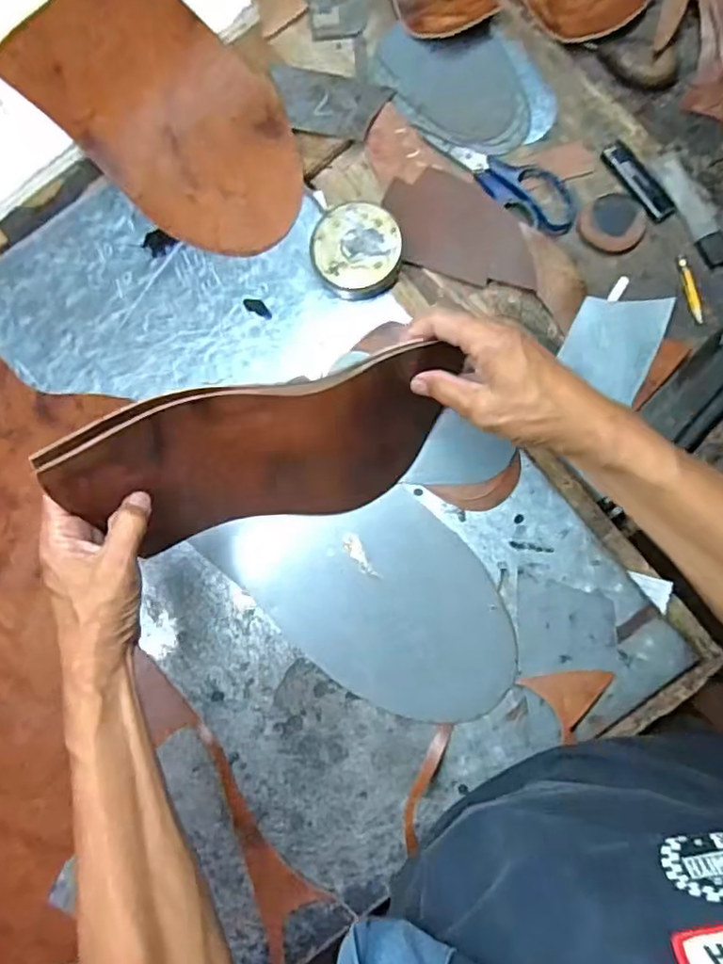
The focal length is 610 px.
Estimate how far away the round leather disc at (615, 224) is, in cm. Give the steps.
Endpoints: (576, 224), (646, 224)
Actual size ≈ 6.3 cm
Size in pixels = 646 - 576 = 70 px
Depth = focal length · actual size / size in pixels = 610 · 6.3 / 70 = 54.9 cm
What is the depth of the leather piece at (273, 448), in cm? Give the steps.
Endpoints: (30, 462), (462, 366)
Actual size ≈ 32.7 cm
Size in pixels = √((462 - 30)² + (462 - 366)²) = 443 px
Depth = focal length · actual size / size in pixels = 610 · 32.7 / 443 = 45.0 cm
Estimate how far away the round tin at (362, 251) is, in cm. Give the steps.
Endpoints: (356, 201), (356, 300)
Actual size ≈ 8.5 cm
Size in pixels = 300 - 201 = 99 px
Depth = focal length · actual size / size in pixels = 610 · 8.5 / 99 = 52.4 cm
